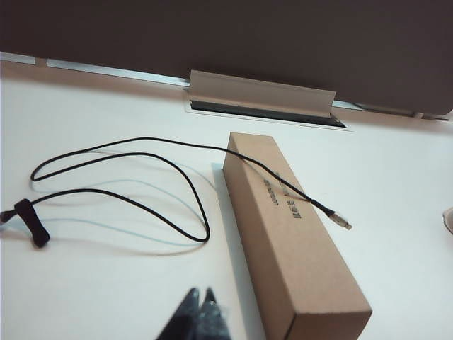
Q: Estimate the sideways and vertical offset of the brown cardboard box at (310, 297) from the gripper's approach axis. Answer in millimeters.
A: Right by 68 mm, down by 126 mm
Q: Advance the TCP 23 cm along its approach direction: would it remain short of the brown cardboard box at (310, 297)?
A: No
